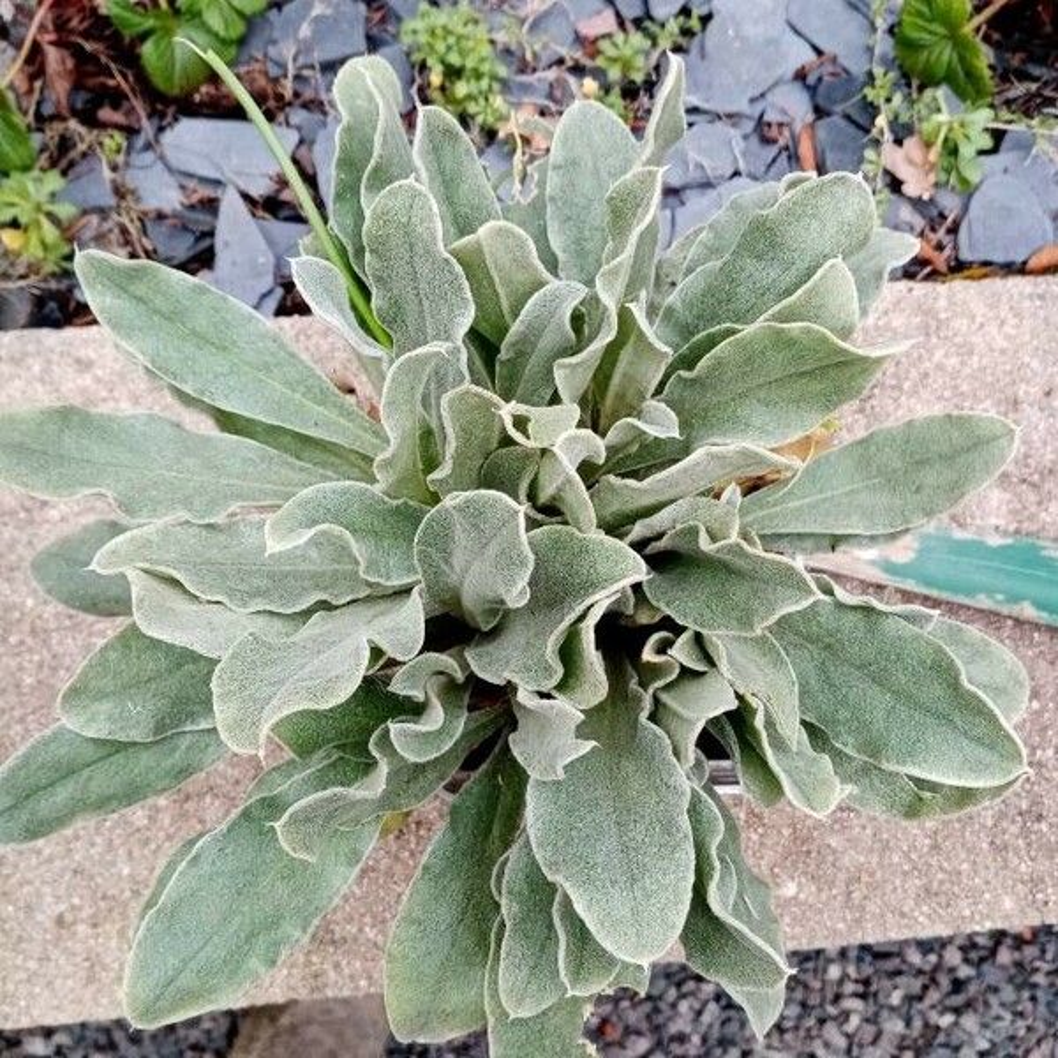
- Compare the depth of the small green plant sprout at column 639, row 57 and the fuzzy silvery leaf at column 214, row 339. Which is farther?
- the small green plant sprout
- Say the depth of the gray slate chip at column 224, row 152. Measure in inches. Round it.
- 31 inches
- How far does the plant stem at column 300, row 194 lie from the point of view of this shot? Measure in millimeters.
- 571 millimeters
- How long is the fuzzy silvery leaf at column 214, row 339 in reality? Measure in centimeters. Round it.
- 9 centimeters
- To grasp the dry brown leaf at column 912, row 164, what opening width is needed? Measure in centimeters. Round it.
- 2 centimeters
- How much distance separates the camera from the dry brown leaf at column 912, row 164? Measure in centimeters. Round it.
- 79 centimeters
